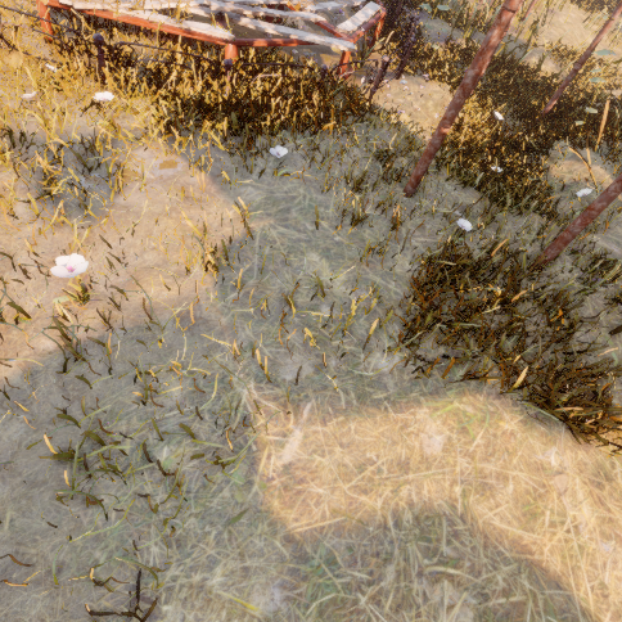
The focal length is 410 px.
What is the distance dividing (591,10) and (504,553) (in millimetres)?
28323

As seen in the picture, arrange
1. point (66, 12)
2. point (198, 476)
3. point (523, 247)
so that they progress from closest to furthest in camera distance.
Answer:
point (198, 476) < point (523, 247) < point (66, 12)

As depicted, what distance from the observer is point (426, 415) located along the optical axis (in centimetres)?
407

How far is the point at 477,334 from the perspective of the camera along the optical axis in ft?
15.7

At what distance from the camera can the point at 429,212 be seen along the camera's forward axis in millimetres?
6065

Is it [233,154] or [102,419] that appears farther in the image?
[233,154]

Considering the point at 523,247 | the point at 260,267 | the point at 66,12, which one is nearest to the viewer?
the point at 260,267

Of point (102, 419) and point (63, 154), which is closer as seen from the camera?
point (102, 419)

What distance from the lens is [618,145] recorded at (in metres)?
8.74

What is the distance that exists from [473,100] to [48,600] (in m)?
13.3

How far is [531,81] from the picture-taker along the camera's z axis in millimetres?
13833

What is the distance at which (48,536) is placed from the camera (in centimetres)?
303

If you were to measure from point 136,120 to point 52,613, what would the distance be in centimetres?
610

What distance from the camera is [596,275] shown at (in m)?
6.14

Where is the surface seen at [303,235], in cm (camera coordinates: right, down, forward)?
(-9, -97, 528)

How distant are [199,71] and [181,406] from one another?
6374 mm

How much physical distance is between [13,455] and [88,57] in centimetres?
632

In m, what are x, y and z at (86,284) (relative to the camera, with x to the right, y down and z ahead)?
(-2.28, -0.27, 4.21)

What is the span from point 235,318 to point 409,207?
10.9 feet

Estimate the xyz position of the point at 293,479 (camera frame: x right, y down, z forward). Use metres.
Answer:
(-0.15, 1.44, 3.52)

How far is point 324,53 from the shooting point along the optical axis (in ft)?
38.1

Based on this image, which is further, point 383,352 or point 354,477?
point 383,352

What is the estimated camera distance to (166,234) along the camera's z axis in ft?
16.5
